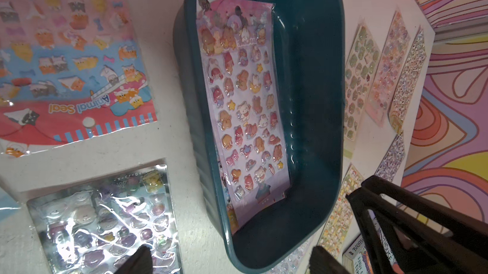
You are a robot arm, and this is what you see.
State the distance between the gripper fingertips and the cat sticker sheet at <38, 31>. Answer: Around 17.2 cm
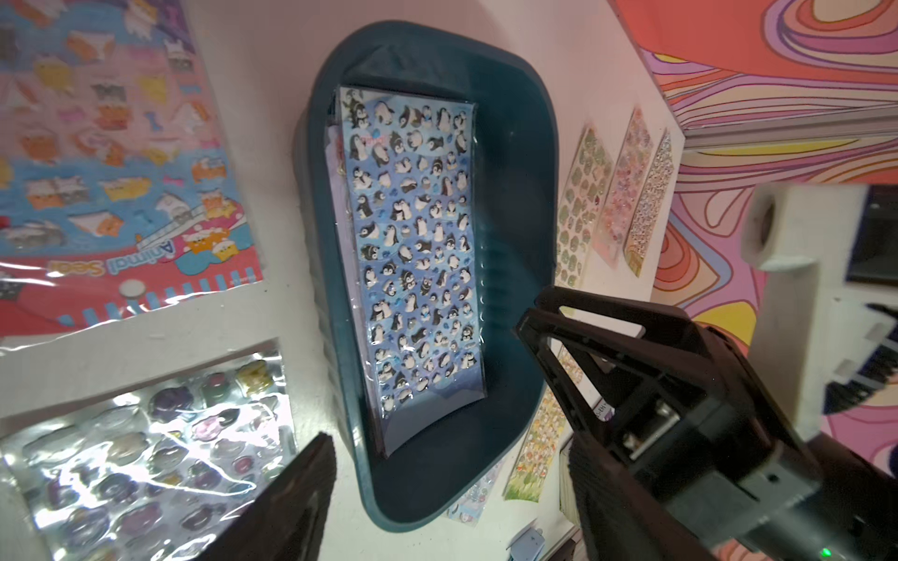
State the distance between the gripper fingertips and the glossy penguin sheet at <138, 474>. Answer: Around 15.6 cm
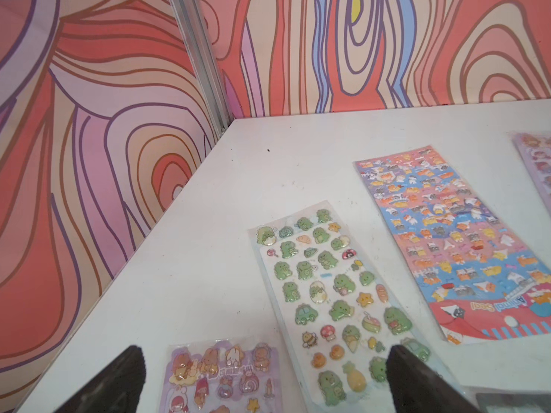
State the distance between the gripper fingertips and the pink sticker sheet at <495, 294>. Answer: Around 20.2 cm
